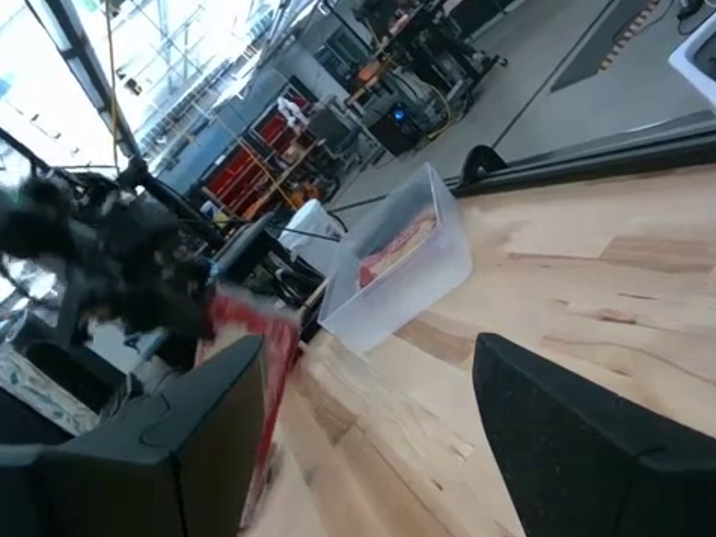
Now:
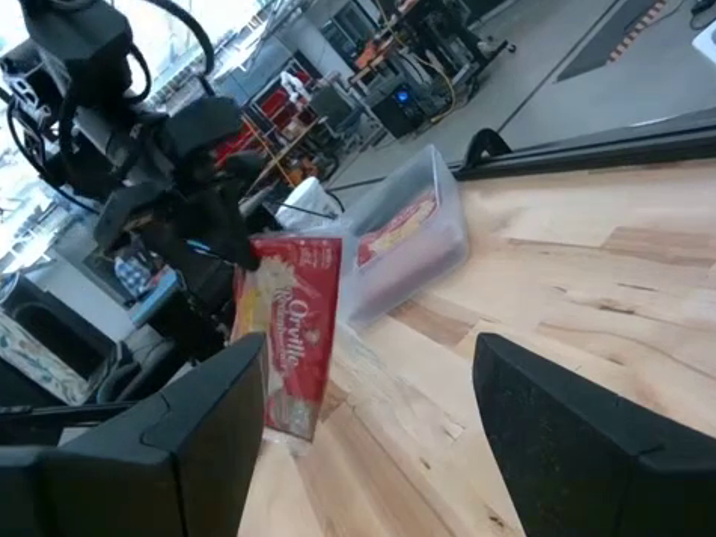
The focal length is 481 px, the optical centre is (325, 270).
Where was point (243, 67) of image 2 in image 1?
[240, 95]
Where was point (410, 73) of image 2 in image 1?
[405, 91]
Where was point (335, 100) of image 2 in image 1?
[332, 122]
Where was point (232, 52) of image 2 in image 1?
[229, 81]
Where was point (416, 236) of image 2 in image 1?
[417, 255]
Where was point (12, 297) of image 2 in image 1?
[22, 334]
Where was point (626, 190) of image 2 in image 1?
[620, 200]
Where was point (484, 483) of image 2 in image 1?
[497, 502]
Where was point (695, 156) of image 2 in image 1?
[686, 163]
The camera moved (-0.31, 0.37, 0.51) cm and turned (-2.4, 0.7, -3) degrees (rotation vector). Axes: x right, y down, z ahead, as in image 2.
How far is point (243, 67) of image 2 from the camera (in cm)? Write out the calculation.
Same point in image 1: (240, 95)
Lens distortion: small
With the camera's turn undone = (240, 95) rotated by (2.4, -0.7, 3) degrees = (242, 67)
Disparity in x = 242 − 243 = -1 px, too small to triangulate
Depth by eye ≈ 426.3 cm
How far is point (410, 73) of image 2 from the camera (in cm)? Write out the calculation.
Same point in image 1: (405, 91)
Lens distortion: small
With the camera's turn undone = (405, 91) rotated by (2.4, -0.7, 3) degrees = (410, 72)
Disparity in y = 72 − 73 = -1 px, too small to triangulate
Depth by eye ≈ 411.5 cm
